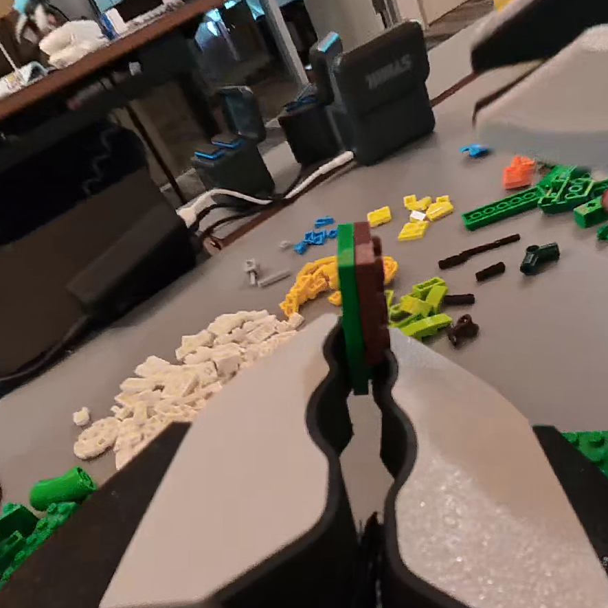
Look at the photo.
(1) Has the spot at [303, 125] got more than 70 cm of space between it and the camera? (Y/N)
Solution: N
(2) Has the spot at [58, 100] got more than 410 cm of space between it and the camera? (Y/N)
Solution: N
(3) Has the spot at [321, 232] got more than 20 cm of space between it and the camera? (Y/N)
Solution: Y
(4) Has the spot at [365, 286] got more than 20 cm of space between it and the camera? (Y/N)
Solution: N
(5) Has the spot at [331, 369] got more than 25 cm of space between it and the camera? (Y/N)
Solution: N
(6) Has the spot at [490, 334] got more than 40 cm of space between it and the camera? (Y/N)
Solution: N
